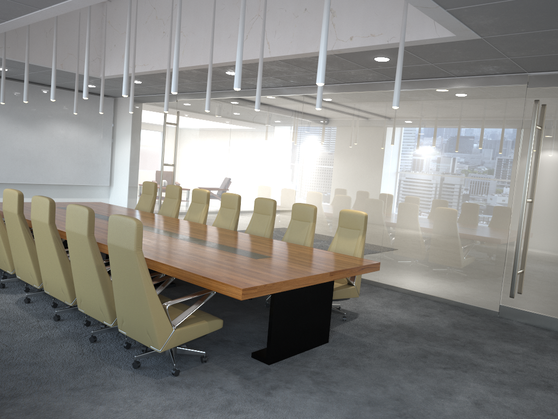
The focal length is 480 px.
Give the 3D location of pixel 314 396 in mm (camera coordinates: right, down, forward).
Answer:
(300, 1594, 4127)

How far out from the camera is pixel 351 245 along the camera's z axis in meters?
6.63

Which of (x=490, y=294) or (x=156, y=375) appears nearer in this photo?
(x=156, y=375)

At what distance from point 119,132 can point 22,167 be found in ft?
9.08

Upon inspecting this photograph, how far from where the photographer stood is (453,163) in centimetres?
747

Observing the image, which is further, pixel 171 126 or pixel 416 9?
pixel 171 126

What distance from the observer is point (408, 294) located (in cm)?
798

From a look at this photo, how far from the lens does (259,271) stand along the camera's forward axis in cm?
470

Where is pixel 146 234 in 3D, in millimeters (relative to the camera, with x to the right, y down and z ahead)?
(-1731, 331, 6305)

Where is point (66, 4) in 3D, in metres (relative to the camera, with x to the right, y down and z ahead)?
(-2.32, -2.24, 5.28)

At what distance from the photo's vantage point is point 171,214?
9143mm

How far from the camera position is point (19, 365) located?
4241 mm

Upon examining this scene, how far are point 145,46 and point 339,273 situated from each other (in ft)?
20.7

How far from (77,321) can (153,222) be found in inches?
91.9

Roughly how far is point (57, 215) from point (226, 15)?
161 inches

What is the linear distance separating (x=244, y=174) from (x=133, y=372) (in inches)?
259

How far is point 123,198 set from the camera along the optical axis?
13695mm

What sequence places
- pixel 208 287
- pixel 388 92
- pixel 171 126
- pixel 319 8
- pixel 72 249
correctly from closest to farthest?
1. pixel 208 287
2. pixel 72 249
3. pixel 319 8
4. pixel 388 92
5. pixel 171 126

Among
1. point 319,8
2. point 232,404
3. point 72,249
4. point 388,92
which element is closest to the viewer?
point 232,404

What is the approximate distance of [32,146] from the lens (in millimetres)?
12206

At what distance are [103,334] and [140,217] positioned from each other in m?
3.09

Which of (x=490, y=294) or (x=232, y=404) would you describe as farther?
(x=490, y=294)

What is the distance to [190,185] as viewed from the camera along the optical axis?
11.7 metres
